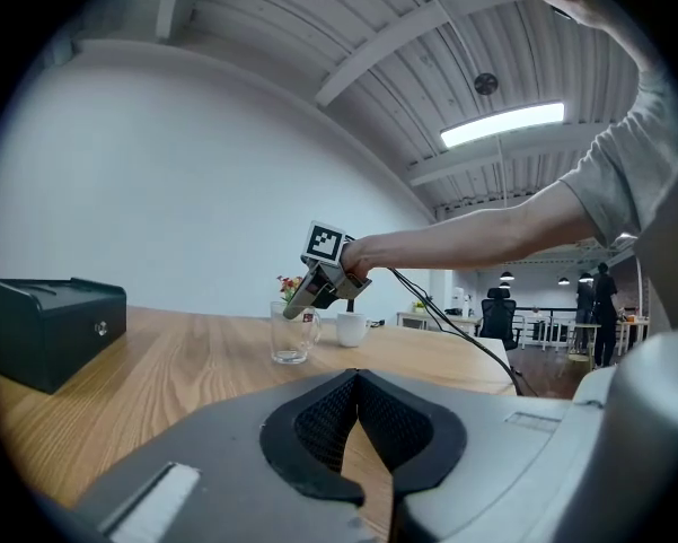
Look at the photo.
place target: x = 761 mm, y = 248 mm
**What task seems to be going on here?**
Someone seems to be using a hand-held gripper to handle a clear glass mug on a table.

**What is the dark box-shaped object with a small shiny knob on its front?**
It looks like a small black box with a drawer.

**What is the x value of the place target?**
The x value of the place target is 761 mm.

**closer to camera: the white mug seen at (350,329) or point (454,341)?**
The white mug seen at (350,329).

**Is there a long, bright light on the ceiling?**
Yes, a long, bright light is on the ceiling.

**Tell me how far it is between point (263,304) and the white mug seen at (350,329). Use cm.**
94.4 cm.

